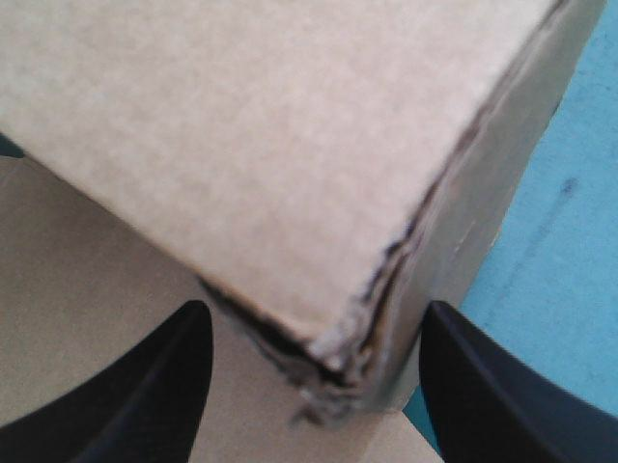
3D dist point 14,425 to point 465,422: 76mm
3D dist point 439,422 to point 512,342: 131mm
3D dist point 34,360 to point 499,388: 260mm
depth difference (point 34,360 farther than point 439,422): 154mm
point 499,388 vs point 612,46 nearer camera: point 499,388
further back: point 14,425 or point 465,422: point 465,422
